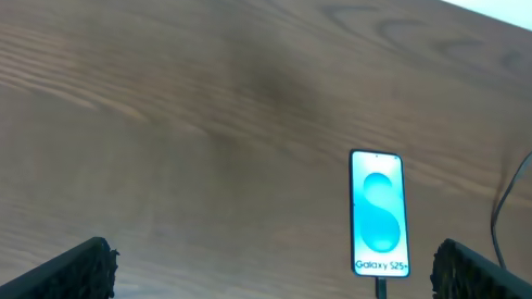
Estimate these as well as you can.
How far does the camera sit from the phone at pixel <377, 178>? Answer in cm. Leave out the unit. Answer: 47.1
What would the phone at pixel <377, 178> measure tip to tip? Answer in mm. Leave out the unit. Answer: 160
